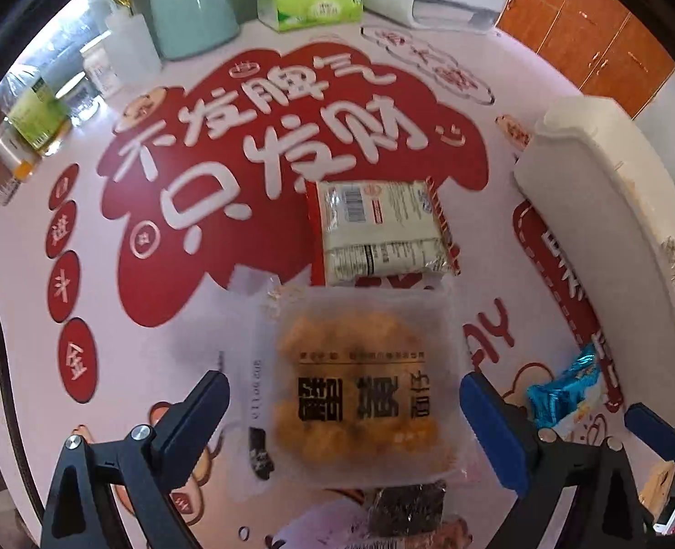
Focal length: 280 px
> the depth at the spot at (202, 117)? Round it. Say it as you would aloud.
twenty centimetres
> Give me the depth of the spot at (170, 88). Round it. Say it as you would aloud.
twenty-three centimetres
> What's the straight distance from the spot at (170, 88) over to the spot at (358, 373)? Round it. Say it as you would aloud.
thirty-five centimetres
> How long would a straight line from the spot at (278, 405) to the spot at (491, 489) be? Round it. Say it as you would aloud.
fifteen centimetres
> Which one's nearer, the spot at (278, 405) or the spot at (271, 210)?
the spot at (278, 405)
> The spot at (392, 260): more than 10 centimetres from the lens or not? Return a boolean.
true
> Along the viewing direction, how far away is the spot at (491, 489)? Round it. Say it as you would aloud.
twelve centimetres
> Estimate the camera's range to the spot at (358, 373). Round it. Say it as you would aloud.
ten centimetres
